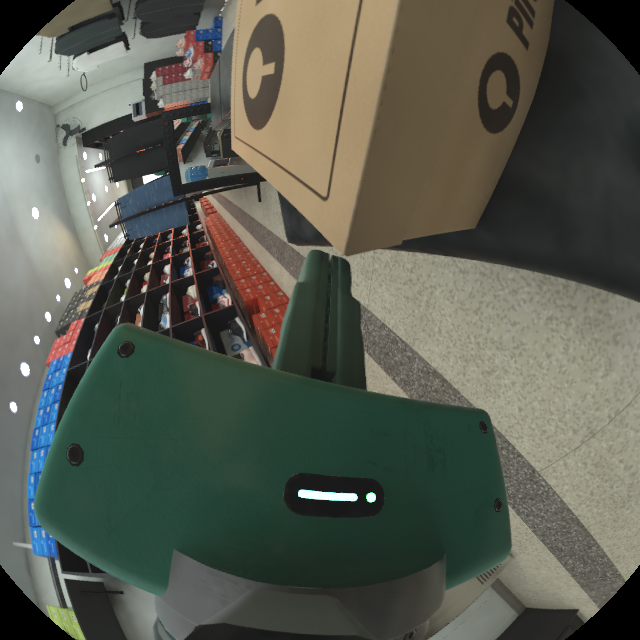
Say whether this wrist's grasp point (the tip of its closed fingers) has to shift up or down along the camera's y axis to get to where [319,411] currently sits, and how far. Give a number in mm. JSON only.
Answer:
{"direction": "down", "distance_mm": 58}

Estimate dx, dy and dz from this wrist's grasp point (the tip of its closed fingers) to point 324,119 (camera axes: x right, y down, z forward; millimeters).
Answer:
(-2, -34, -73)

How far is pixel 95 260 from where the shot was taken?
11.791 ft

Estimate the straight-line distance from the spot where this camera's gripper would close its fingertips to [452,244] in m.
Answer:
0.105

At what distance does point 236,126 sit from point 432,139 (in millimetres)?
178

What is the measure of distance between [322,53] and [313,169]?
2.01 inches

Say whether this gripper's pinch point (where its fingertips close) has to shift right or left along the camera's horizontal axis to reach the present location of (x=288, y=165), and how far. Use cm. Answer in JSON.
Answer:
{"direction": "left", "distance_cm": 1.9}

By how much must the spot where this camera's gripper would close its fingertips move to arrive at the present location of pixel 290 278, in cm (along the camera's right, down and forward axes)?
(-23.1, -28.1, 170.4)

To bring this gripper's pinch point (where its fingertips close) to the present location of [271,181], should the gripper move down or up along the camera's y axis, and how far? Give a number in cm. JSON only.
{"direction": "up", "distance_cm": 4.5}

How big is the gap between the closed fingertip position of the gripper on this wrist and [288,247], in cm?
161.5

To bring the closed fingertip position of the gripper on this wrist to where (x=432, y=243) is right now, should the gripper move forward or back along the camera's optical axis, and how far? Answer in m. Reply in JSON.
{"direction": "forward", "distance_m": 0.041}

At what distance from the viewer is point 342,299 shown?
0.094 meters

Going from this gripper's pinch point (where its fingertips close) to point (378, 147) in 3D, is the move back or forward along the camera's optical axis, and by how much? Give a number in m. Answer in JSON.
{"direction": "back", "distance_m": 0.081}

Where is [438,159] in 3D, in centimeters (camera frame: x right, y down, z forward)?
(4.8, -6.5, 7.5)

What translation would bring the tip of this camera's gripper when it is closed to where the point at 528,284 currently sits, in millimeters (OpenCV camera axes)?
(483, -44, 275)

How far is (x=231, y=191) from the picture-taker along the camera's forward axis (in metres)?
2.847

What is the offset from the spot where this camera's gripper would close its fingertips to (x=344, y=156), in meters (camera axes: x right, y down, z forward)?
(0.005, -0.016, -0.072)

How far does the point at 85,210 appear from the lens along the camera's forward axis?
2.920 m

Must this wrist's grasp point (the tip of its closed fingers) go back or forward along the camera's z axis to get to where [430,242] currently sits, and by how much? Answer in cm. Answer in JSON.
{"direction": "forward", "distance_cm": 4.2}

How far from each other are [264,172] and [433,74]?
0.119 m
